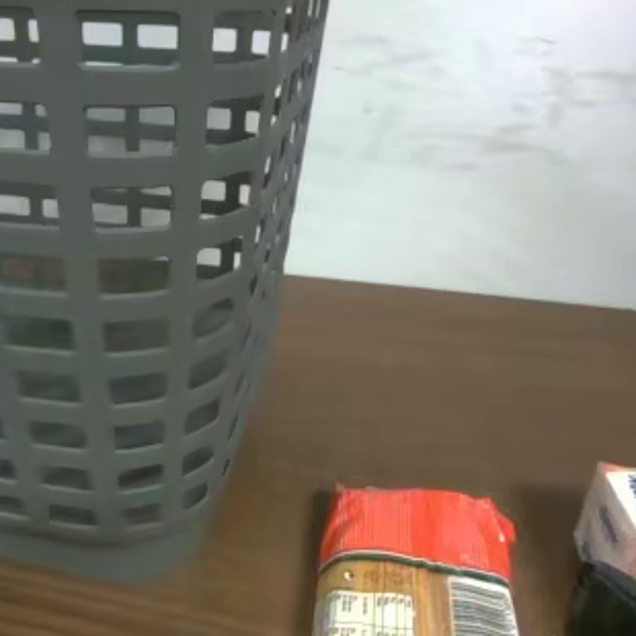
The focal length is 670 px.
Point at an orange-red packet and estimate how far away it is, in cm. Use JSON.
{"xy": [421, 598], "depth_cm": 27.2}
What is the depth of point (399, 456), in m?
0.402
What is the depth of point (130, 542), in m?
0.315
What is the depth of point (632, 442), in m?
0.422
